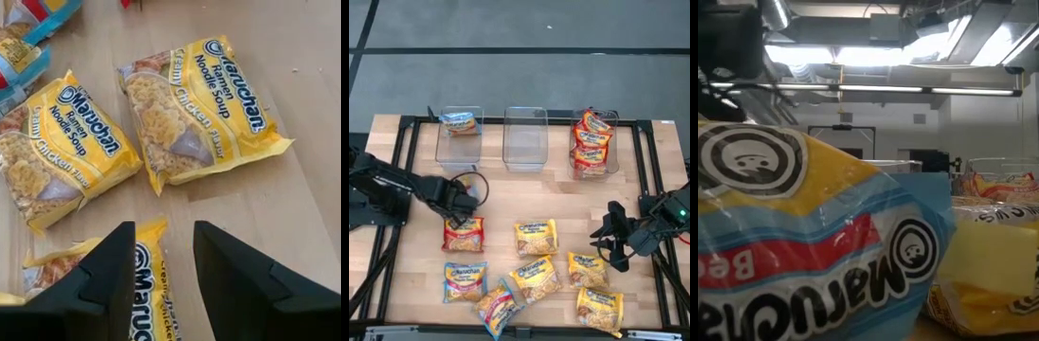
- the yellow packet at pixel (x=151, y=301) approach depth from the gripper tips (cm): 8.4
